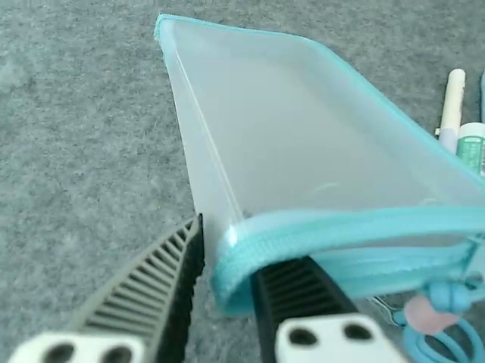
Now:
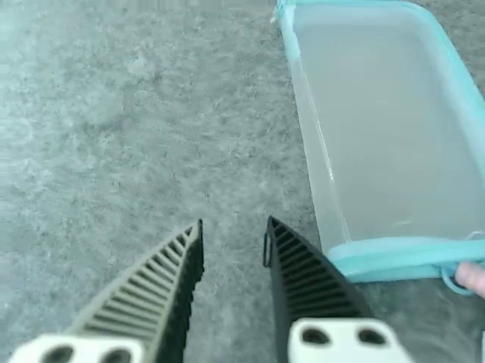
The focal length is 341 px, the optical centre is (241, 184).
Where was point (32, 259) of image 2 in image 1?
out of view
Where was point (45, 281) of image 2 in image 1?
out of view
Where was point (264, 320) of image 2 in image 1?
hidden
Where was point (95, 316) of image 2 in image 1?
on the gripper
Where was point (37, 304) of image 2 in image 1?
out of view
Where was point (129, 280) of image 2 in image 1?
on the gripper
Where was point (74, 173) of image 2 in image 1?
out of view
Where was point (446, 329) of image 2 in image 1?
hidden
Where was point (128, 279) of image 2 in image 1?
on the gripper
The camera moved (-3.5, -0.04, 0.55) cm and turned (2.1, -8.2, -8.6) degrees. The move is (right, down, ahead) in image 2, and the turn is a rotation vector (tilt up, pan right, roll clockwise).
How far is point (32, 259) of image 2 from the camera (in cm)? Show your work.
Same point in image 1: out of view, so can't triangulate
Depth by eye ≈ 18.9 cm
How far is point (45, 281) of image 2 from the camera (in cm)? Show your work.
Same point in image 1: out of view, so can't triangulate
Depth by eye ≈ 18.4 cm
